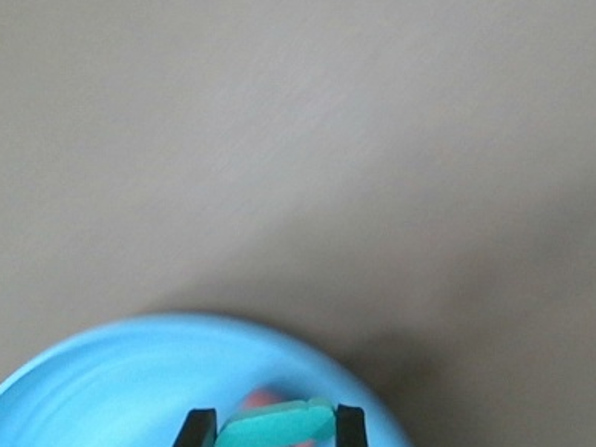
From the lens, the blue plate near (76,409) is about 10 in away.
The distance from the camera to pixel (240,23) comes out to 9 in.
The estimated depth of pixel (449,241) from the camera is 9 in.
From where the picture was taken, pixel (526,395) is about 10 in away.
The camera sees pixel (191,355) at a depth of 9 in.
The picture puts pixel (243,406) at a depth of 9 in.
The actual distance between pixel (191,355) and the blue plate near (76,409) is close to 2 in.
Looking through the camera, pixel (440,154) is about 9 in away.
